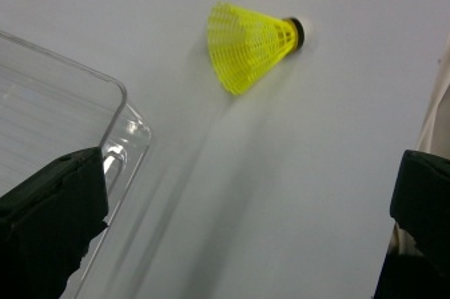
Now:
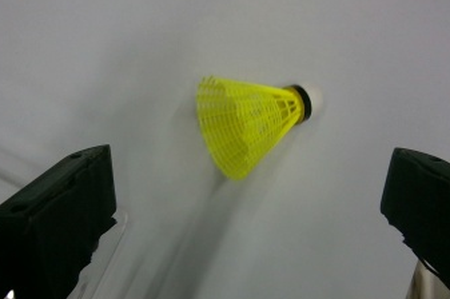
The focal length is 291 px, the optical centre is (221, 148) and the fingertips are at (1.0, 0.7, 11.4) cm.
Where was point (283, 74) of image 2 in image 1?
[286, 10]
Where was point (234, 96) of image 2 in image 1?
[241, 23]
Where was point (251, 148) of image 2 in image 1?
[253, 69]
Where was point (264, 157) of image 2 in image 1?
[263, 78]
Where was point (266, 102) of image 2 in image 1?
[268, 31]
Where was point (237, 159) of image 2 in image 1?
[237, 76]
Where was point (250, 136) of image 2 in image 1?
[252, 60]
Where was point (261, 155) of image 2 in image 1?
[260, 76]
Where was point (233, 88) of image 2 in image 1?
[240, 15]
